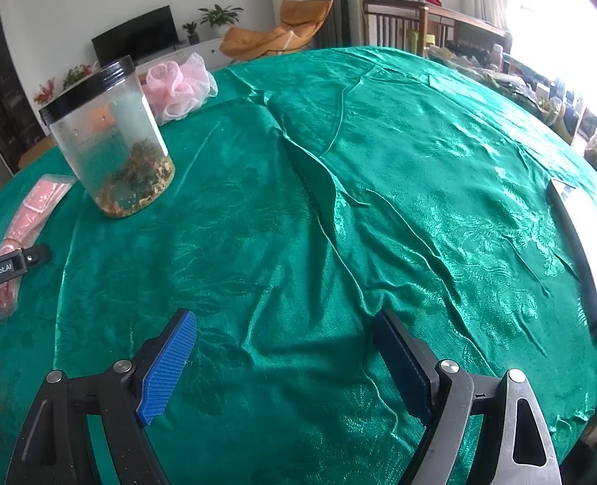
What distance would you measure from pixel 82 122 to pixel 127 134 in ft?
0.129

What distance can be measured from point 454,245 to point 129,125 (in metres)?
0.242

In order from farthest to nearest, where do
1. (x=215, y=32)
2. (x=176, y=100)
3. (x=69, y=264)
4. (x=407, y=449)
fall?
(x=215, y=32) > (x=176, y=100) > (x=69, y=264) > (x=407, y=449)

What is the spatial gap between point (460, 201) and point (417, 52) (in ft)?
8.146

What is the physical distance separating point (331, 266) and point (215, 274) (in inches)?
2.64

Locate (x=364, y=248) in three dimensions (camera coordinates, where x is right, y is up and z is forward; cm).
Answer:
(3.9, -0.4, 14.9)

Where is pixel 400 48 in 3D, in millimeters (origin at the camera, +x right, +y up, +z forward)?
(985, 1792, 1793)

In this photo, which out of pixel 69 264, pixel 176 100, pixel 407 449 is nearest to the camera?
pixel 407 449

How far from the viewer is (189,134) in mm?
262

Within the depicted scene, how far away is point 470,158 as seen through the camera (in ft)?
0.662

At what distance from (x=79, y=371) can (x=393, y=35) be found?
276.1cm

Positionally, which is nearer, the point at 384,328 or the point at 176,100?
the point at 384,328

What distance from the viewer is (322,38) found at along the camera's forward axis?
7.094 feet

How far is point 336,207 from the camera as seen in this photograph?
0.164 meters

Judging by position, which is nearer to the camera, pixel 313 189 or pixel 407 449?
pixel 407 449

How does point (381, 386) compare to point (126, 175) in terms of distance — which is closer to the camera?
point (381, 386)

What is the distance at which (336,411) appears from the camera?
97mm

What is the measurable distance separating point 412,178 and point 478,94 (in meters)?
0.338

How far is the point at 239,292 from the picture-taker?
13.8 cm

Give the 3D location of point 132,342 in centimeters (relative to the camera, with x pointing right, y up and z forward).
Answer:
(-9.5, -5.8, 12.0)

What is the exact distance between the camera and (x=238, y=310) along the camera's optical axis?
0.432ft

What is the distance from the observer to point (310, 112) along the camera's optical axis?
26.3 centimetres

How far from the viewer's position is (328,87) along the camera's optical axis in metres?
0.317
